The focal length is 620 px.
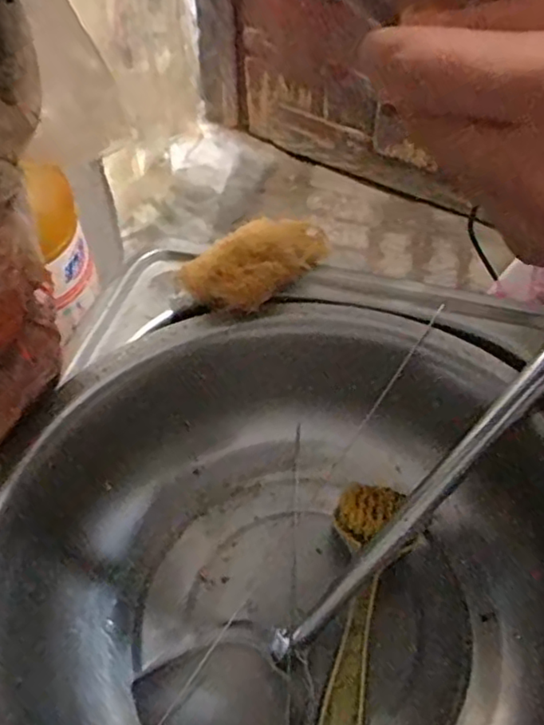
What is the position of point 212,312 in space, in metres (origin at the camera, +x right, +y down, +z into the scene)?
(-0.040, -0.034, 0.427)

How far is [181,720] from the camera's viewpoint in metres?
0.347

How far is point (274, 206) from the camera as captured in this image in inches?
66.10

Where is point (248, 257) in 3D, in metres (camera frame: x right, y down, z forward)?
(-0.015, -0.070, 0.418)

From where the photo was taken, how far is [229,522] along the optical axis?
0.431m

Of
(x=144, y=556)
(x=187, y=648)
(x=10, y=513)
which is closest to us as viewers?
(x=10, y=513)

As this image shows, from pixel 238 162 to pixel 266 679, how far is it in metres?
1.609

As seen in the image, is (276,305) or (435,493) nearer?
(435,493)

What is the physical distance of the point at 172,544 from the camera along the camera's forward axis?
420 millimetres

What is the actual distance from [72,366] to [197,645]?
0.189 metres

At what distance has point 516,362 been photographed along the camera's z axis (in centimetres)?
39.9

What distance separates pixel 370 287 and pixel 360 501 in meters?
0.156

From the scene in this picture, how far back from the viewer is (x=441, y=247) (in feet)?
4.961

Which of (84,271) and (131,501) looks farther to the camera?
(84,271)

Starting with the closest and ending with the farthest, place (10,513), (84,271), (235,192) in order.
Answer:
(10,513)
(84,271)
(235,192)

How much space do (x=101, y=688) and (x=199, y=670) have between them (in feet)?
0.184

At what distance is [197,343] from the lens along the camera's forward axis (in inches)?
16.43

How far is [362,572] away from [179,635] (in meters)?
0.121

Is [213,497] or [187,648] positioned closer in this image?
[187,648]

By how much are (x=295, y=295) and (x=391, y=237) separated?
1.188 meters

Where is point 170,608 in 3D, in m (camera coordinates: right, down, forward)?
(-0.065, 0.157, 0.395)

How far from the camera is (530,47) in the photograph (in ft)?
0.479

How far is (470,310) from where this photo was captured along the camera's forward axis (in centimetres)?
44.3
